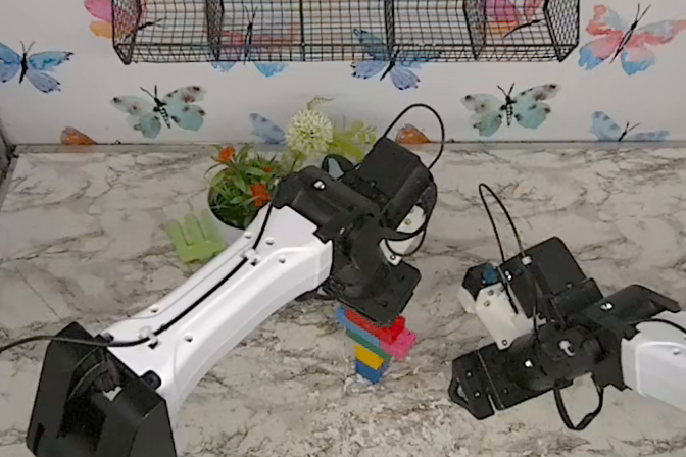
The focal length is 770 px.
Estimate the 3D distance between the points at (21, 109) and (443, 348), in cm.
74.8
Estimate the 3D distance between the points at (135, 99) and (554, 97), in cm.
65.9
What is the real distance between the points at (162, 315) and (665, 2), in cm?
88.4
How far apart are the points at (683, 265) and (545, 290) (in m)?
0.49
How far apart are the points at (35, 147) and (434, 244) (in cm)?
67.1
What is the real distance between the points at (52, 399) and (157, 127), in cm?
79.1
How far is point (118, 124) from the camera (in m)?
1.24
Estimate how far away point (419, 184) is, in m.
0.70
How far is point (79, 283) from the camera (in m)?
1.07
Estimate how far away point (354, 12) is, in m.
1.03
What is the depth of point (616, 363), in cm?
61.9
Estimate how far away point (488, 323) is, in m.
0.81
